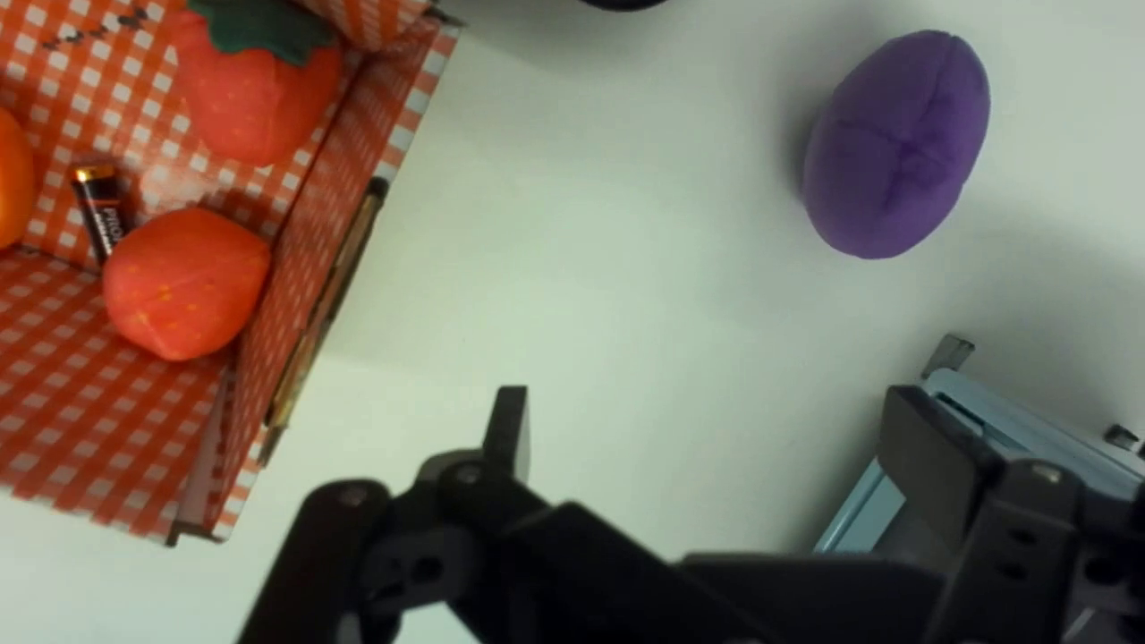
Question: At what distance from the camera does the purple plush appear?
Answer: 23.6 centimeters

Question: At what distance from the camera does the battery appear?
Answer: 24.0 centimeters

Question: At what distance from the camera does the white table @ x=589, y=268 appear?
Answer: 28.9 centimeters

